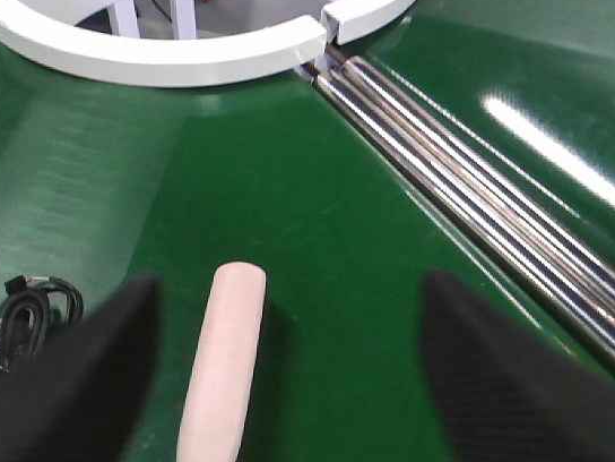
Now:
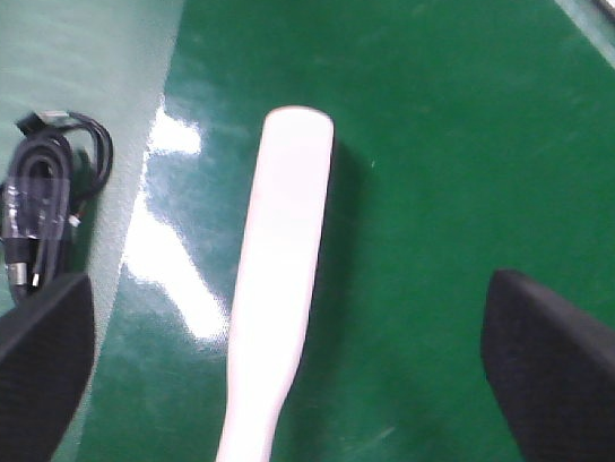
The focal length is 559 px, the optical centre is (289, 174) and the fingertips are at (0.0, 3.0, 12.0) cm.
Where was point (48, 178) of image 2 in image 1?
[28, 323]
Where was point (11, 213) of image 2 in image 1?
out of view
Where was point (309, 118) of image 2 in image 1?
[249, 268]
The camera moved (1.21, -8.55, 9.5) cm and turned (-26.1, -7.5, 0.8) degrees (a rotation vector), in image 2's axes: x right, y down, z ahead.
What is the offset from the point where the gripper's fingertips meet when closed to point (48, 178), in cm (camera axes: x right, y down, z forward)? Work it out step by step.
In image 1: (28, 323)
Lens distortion: small
With the camera's turn undone = (28, 323) rotated by (26.1, 7.5, -0.8) degrees = (117, 65)
Disparity in y = 65 - 178 = -113 px
Pixels from centre = 65 - 174 = -109 px
Depth = (focal length · move down - pixels from centre · move ahead) / disparity = (559 · (-8.55) - (-109) · 9.5) / (-113) = (-4779.45 - (-1035.5)) / (-113) = -3743.95 / (-113) = 33.1 cm
Right of the camera = (x - centre x) · depth / focal length = (48 - 289) · 33.1 / 559 = -14.3 cm
Down from the camera = (y - centre y) · depth / focal length = (178 - 174) · 33.1 / 559 = 0.2 cm
From the fingertips = (right, down, depth) - fingertips = (-14.3, 0.2, 33.1) - (0.0, 3.0, 12.0) = (-14.3, -2.8, 21.1) cm
Would the fingertips close on that exact spot? no
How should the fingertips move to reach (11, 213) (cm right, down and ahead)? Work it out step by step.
In image 1: out of view, so can't triangulate
Depth by eye ≈ 31.4 cm
Right of the camera ≈ -15.4 cm
Down from the camera ≈ 2.2 cm
From the fingertips = (right, down, depth) - fingertips = (-15.4, 2.2, 31.4) - (0.0, 3.0, 12.0) = (-15.4, -0.8, 19.4) cm
Would the fingertips close on that exact spot? no
